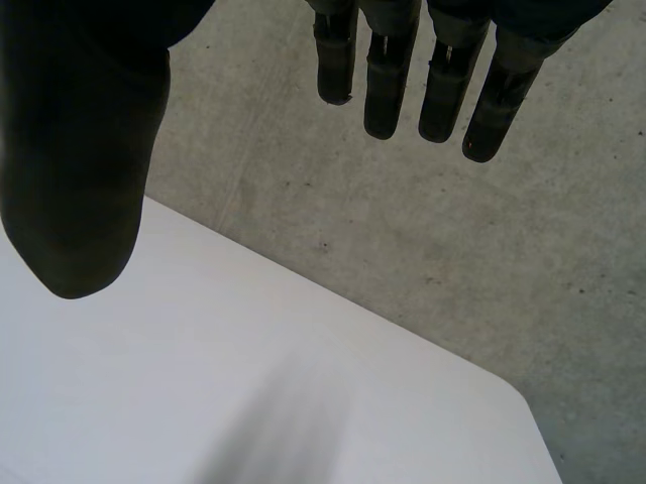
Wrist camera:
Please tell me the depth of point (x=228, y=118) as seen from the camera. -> ~74.5 cm.
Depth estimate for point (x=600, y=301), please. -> ~67.1 cm.
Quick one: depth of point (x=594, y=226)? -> ~64.7 cm.
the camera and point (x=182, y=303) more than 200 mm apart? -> Yes.
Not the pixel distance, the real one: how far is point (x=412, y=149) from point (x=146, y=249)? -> ~46.6 cm.
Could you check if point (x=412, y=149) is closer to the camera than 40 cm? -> No.
